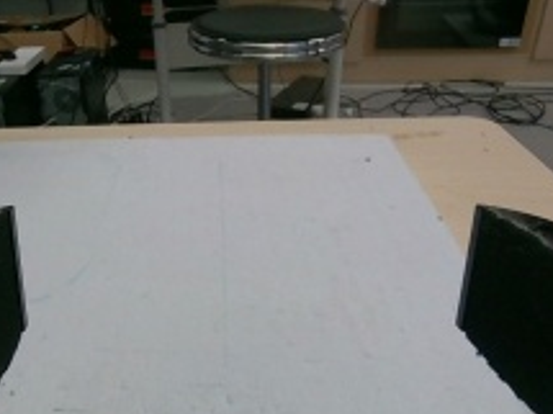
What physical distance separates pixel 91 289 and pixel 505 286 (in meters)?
0.21

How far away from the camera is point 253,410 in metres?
0.21

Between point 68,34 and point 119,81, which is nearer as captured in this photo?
point 68,34

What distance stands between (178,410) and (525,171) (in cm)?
33.1

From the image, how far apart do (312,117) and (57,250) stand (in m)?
2.02

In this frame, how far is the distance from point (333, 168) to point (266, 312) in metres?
0.16

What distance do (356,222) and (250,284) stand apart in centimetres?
8.5

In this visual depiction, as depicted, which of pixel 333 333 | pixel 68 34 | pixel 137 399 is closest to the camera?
pixel 137 399

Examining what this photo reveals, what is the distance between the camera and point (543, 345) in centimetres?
9.1

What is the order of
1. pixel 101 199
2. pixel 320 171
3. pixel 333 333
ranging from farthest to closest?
1. pixel 320 171
2. pixel 101 199
3. pixel 333 333

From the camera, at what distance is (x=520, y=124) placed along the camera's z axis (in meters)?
2.31

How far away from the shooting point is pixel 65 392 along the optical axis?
20.9cm

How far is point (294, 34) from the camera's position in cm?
108.3

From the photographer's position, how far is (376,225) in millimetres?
329

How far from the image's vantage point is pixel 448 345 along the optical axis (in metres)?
0.24

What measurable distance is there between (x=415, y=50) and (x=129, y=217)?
2.58 m

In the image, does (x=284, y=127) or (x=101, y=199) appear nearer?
(x=101, y=199)

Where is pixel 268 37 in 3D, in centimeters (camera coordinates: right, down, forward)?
(-1.9, -32.0, 107.1)

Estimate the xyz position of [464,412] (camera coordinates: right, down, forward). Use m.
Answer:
(0.067, 0.075, 0.215)

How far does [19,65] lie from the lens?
63.03 inches

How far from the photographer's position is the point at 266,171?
0.39 metres

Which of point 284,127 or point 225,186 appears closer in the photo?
point 225,186

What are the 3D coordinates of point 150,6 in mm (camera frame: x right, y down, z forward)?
(-618, -980, 2674)
